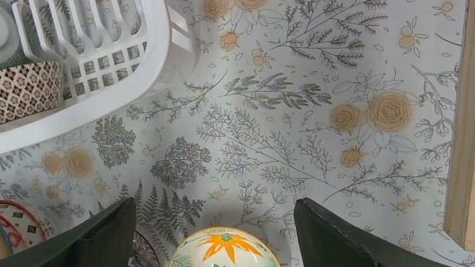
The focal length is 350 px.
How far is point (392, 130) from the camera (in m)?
0.339
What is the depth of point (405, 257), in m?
0.087
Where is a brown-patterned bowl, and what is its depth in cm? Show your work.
Position in the image: (2, 96)
Opposite edges: (0, 70), (15, 120)
Size in pixels = √((15 - 0)² + (120 - 70)²) = 52 px
Real size ≈ 5.0 cm
Distance from the camera = focal length × real size / size in pixels = 350 × 5.0 / 52 = 33.7 cm
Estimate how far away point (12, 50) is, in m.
0.373
